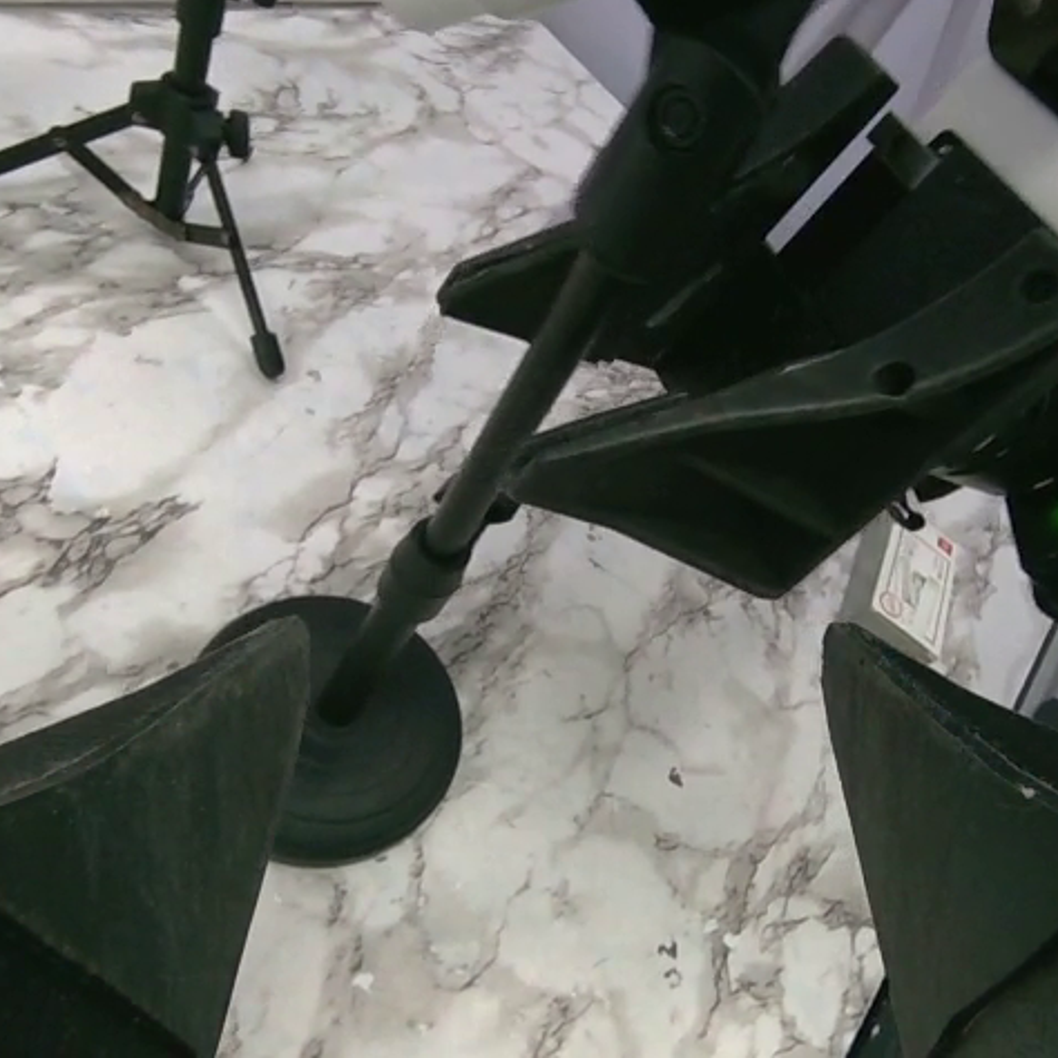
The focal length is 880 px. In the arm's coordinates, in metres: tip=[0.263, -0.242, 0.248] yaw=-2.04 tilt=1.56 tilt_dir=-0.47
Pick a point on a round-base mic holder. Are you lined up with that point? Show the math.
Round-base mic holder: at (376, 773)
Where the gripper would land if lowered vertically: (294, 952)
Gap right in the image ≈ 0.015 m
Gap up in the image ≈ 0.064 m
Image right, in the arm's axes = (cos(yaw), sin(yaw)) = (cos(-2.04), sin(-2.04)) = (-0.452, -0.892)
Image up, in the arm's axes = (-sin(yaw), cos(yaw)) = (0.892, -0.452)
Move = gap right * image right + gap up * image up = 0.015 * (-0.452, -0.892) + 0.064 * (0.892, -0.452) = (0.050, -0.042) m
Target = tip + move = (0.263, -0.242) + (0.050, -0.042) = (0.313, -0.284) m
Distance to move = sqrt(0.050^2 + (-0.042)^2) = 0.065 m
Lined up (within 0.02 m)? 0.065 >= 0.02, so no
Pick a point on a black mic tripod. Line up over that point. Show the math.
Black mic tripod: at (177, 103)
Where the gripper would land if lowered vertically: (294, 952)
Gap right in the image ≈ -0.142 m
Gap up in the image ≈ 0.314 m
Image right, in the arm's axes = (cos(yaw), sin(yaw)) = (cos(-2.04), sin(-2.04)) = (-0.452, -0.892)
Image up, in the arm's axes = (-sin(yaw), cos(yaw)) = (0.892, -0.452)
Move = gap right * image right + gap up * image up = -0.142 * (-0.452, -0.892) + 0.314 * (0.892, -0.452) = (0.344, -0.015) m
Target = tip + move = (0.263, -0.242) + (0.344, -0.015) = (0.607, -0.257) m
Distance to move = sqrt(0.344^2 + (-0.015)^2) = 0.344 m
Lined up to begin with (within 0.02 m)? 0.344 >= 0.02, so no
